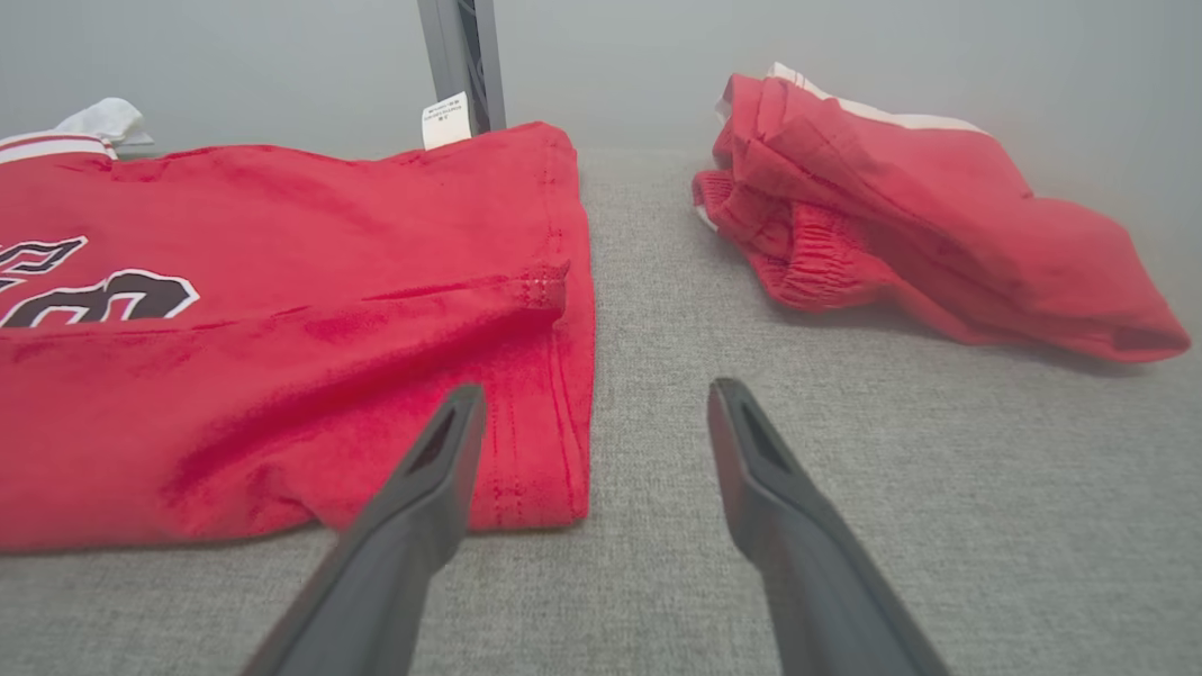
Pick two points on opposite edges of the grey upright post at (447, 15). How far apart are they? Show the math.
True size ≈ 7.0 cm
Opposite edges: (420, 18), (493, 10)
Apparent size = √((493 − 420)² + (18 − 10)²) = 73 px
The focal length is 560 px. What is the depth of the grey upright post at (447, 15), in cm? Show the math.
Depth = focal length × true size ÷ apparent size = 560 × 7.0 ÷ 73 = 53.7 cm
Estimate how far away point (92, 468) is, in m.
0.137
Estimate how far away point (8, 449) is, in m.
0.143
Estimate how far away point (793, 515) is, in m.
0.078
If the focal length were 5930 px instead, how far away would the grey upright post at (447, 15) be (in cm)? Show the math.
Depth = focal length × true size ÷ apparent size = 5930 × 7.0 ÷ 73 = 568.6 cm
